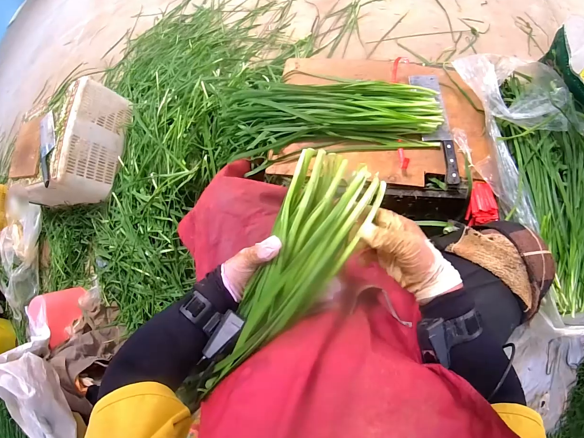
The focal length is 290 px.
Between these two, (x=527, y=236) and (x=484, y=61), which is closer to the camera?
(x=527, y=236)

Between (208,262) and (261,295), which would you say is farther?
(208,262)

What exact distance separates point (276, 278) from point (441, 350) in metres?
0.21

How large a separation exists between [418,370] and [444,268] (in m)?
0.13

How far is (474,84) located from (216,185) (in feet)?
1.74

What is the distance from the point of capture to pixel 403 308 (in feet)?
1.35

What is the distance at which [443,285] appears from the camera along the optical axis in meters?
0.31

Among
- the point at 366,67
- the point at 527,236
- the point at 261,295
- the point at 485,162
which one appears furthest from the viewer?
the point at 366,67

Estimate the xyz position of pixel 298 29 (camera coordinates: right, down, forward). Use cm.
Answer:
(0.0, -73.3, 96.2)

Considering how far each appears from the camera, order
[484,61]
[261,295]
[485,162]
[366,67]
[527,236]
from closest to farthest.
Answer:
1. [261,295]
2. [527,236]
3. [484,61]
4. [485,162]
5. [366,67]

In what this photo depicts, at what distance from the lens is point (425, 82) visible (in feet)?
1.85

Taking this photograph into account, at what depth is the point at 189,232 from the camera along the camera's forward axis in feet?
1.66

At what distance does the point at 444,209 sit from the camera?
0.74 m

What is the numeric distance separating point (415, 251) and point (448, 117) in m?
0.41

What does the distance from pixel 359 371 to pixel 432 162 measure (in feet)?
1.53

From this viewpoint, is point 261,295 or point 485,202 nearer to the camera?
point 261,295

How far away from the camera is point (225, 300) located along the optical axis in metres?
0.36

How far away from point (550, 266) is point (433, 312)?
252mm

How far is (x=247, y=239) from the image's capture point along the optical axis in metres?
0.44

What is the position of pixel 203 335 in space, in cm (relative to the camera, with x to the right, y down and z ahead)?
(-11.5, 14.4, 33.6)

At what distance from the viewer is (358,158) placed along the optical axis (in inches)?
23.47

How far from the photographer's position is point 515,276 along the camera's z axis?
34.6 cm

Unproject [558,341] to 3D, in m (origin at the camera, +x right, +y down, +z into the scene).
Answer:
(0.963, 0.471, 0.670)
